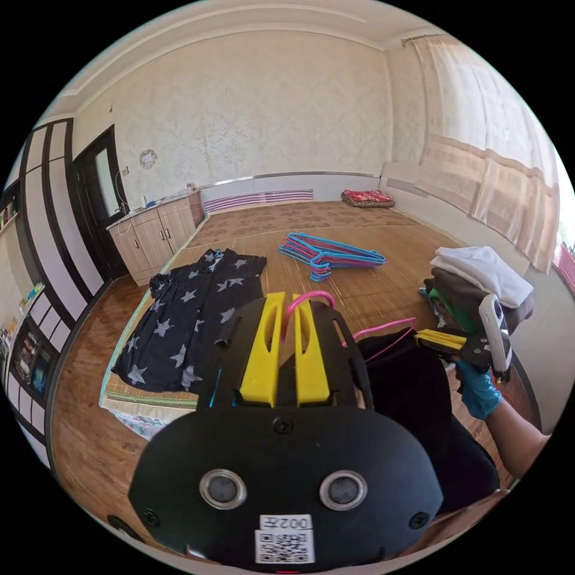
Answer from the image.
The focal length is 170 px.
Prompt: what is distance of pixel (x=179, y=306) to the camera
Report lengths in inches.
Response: About 21.2in.

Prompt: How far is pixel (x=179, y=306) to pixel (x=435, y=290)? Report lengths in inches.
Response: About 33.4in.

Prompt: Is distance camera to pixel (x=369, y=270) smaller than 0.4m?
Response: Nope.

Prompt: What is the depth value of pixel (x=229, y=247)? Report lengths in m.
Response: About 0.920m.

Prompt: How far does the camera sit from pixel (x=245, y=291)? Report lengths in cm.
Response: About 57.3cm.

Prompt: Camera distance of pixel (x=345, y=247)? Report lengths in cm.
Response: About 67.5cm.

